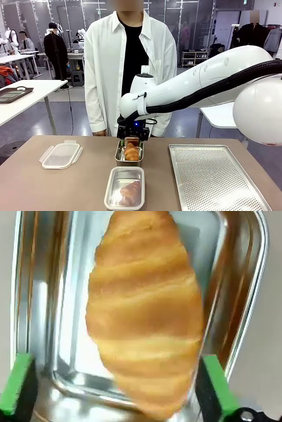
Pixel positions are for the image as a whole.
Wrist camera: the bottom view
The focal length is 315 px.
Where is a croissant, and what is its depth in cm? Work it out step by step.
Pixel: (146, 314)
Opposite edges: (87, 299), (202, 306)
Size in the image = √((202 − 87)² + (306 − 299)²) = 115 px
Physical size ≈ 6.7 cm
Depth = focal length × physical size ÷ size in the image = 315 × 6.7 ÷ 115 = 18.4 cm
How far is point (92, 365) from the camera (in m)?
0.236
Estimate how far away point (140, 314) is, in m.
0.170
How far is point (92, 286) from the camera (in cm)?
18.3
